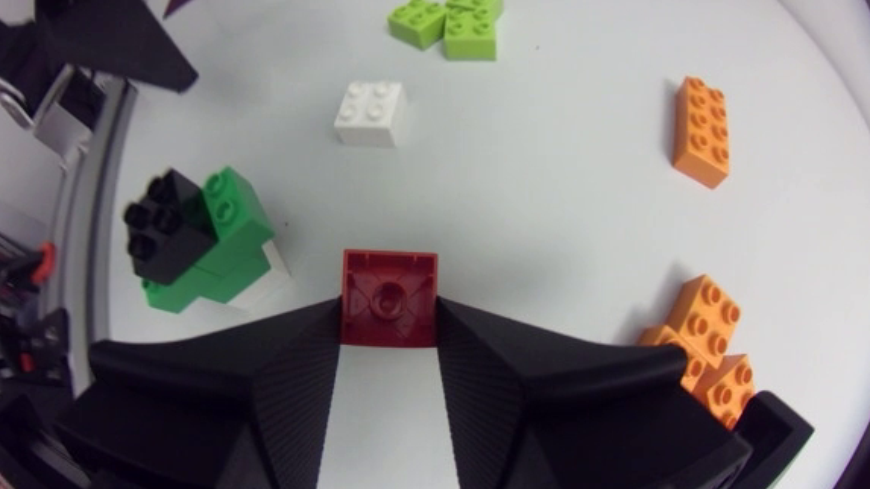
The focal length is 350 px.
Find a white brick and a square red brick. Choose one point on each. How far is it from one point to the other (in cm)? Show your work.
White brick: at (374, 99), depth ≈ 17.7 cm
Square red brick: at (387, 278), depth ≈ 11.6 cm
Offset in the image plane ≈ 8.4 cm
Depth offset = 17.7 - 11.6 = 6.1 cm
Total distance = √(offset in the image plane² + depth offset²) = √(8.4² + 6.1²) = 10.4 cm
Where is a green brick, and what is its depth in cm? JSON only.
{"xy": [415, 20], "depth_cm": 19.4}
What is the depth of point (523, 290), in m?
0.141
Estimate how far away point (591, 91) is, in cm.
17.1
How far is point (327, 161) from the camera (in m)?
0.191
